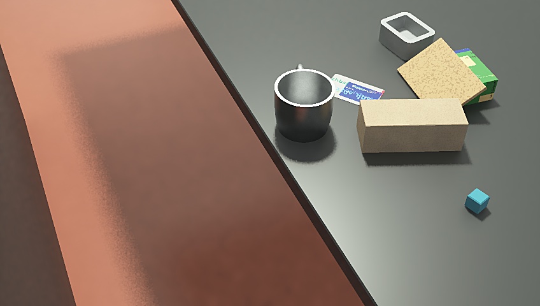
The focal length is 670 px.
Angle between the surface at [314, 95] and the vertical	4 degrees
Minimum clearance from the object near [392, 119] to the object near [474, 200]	3.5 in
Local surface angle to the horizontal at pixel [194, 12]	0 degrees
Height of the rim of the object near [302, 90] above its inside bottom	2.6 in
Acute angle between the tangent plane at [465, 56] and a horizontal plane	0 degrees
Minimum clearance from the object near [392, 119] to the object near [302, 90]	1.5 in
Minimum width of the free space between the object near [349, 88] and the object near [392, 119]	1.5 in
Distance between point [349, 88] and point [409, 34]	7.1 in
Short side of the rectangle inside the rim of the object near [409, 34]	1.8 in
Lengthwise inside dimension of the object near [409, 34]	2.4 in
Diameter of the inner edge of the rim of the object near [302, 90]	3.0 in
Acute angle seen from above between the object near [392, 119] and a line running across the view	2 degrees
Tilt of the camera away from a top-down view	46 degrees
